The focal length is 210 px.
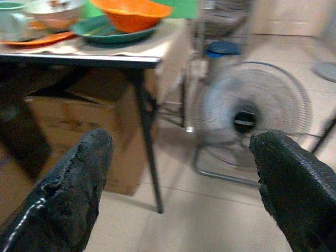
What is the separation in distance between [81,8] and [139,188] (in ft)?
2.432

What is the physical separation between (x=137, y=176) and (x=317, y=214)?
938mm

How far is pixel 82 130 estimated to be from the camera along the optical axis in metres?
0.748

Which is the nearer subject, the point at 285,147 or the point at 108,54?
the point at 285,147

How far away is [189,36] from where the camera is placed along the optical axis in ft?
2.194

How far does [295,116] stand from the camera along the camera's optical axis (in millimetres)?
797

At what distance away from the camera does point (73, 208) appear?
6.4cm

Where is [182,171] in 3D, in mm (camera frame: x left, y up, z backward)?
(-69, -234, -1050)

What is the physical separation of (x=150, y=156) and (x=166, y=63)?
1.040 ft

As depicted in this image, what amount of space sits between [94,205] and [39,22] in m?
0.644

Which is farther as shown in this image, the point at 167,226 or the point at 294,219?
the point at 167,226

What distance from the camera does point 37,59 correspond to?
18.80 inches

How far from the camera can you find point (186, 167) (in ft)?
3.506

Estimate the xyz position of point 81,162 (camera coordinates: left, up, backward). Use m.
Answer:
(0.028, -0.012, -0.068)

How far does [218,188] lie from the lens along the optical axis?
0.970 m

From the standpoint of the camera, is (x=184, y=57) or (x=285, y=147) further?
(x=184, y=57)

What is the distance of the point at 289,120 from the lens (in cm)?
81.5
